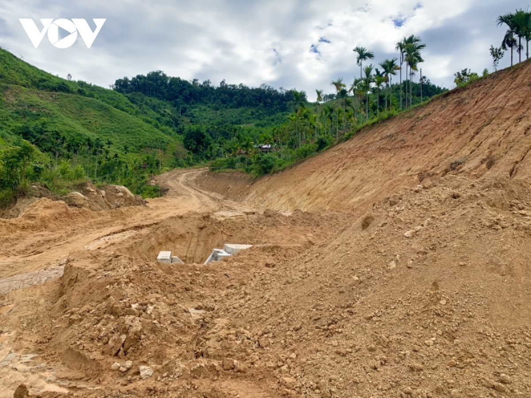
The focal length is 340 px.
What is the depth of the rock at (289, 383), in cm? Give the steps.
Endpoints: (280, 381), (296, 381)
Actual size ≈ 17.1 cm
Size in the image = 296 − 280 = 16 px
Depth = focal length × actual size / size in the image = 340 × 17.1 / 16 = 363.4 cm
